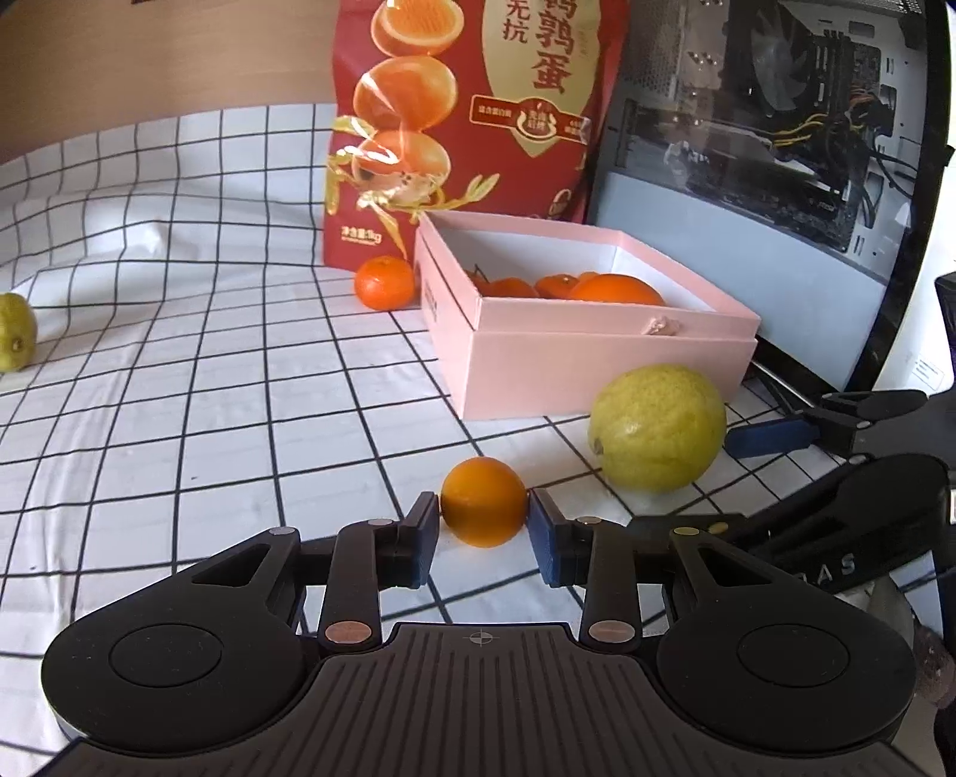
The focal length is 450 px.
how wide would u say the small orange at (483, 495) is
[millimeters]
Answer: 29 mm
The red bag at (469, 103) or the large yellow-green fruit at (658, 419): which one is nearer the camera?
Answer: Should be the large yellow-green fruit.
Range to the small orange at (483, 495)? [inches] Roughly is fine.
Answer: 6 in.
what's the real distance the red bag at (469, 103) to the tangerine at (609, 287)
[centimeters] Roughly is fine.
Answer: It comes to 21 cm.
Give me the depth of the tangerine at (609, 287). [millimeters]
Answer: The tangerine at (609, 287) sits about 250 mm away.
